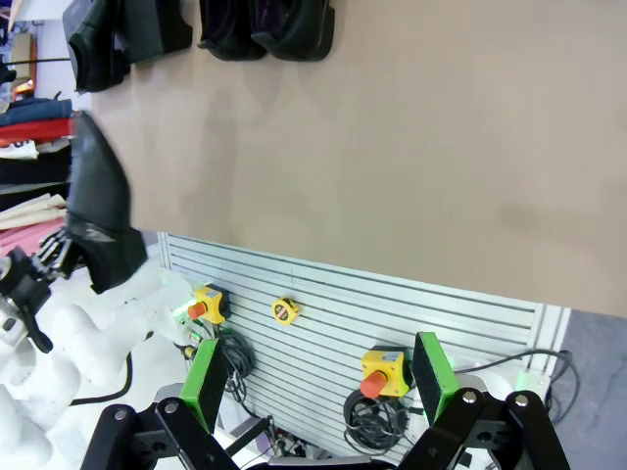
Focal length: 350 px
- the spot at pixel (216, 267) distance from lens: 89.7cm
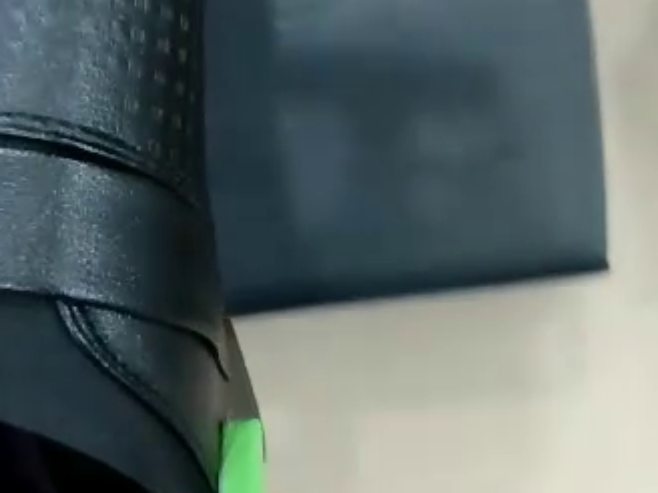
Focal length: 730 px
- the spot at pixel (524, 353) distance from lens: 34.2cm
